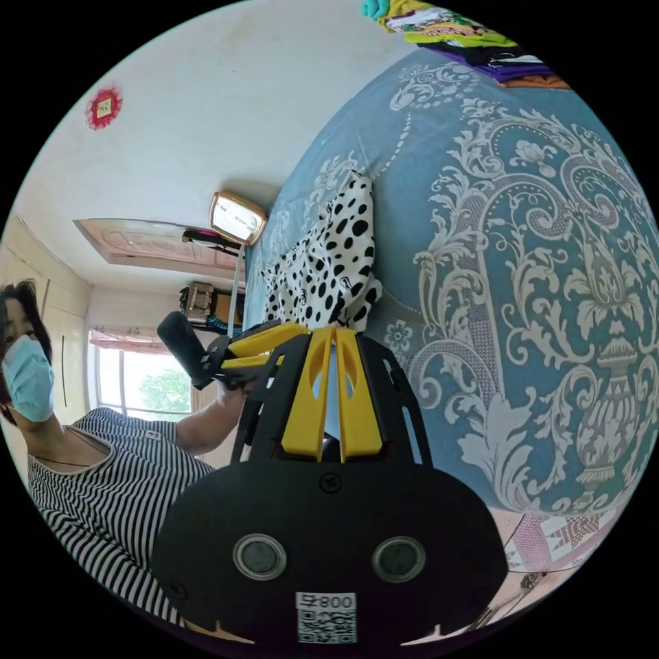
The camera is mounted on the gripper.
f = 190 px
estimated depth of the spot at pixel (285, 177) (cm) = 84.5
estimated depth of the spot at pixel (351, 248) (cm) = 31.5
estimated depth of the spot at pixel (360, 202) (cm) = 30.8
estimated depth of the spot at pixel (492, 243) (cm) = 14.4
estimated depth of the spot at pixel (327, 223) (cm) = 40.6
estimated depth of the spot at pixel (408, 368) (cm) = 22.6
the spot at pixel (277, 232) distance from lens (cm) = 85.6
